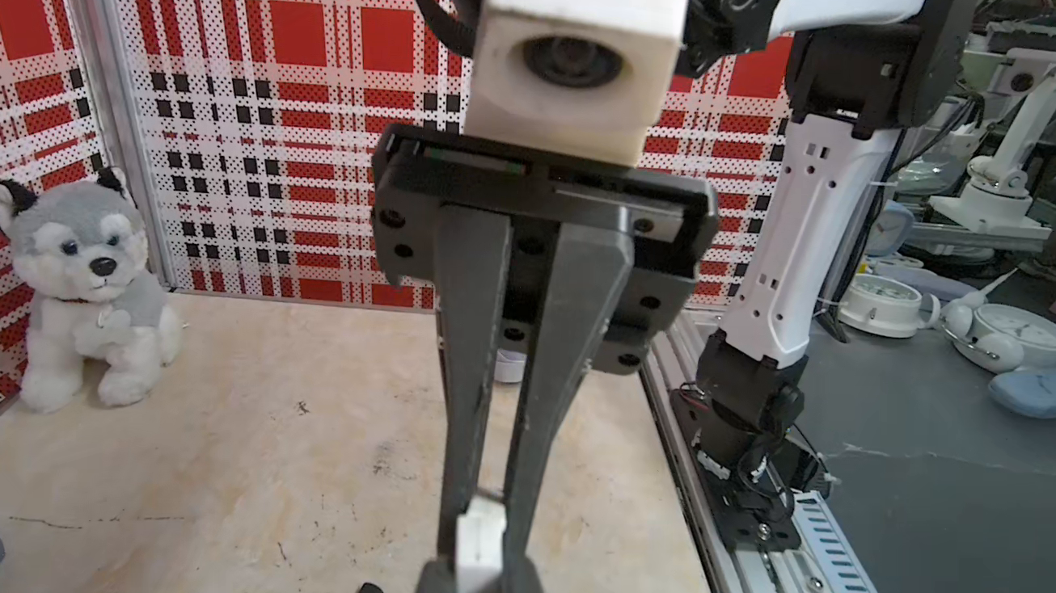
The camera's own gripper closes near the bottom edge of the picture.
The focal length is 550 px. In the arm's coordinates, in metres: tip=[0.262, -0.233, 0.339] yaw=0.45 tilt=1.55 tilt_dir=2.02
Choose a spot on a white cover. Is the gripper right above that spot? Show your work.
White cover: at (479, 548)
Where the gripper would land: (475, 587)
Gap right in the picture ≈ 0.001 m
Gap up in the picture ≈ 0.003 m
Picture right, in the arm's axes = (cos(yaw), sin(yaw)) = (cos(0.45), sin(0.45)) = (0.900, 0.435)
Picture up, in the arm's axes = (-sin(yaw), cos(yaw)) = (-0.435, 0.900)
Move = gap right × picture right + gap up × picture up = 0.001 × (0.900, 0.435) + 0.003 × (-0.435, 0.900) = (0.000, 0.003) m
Goal = tip + move = (0.262, -0.233) + (0.000, 0.003) = (0.262, -0.230) m
Length of the move = √(0.000² + 0.003²) = 0.003 m
Lined up (within 0.02 m)? 0.003 < 0.02, so yes
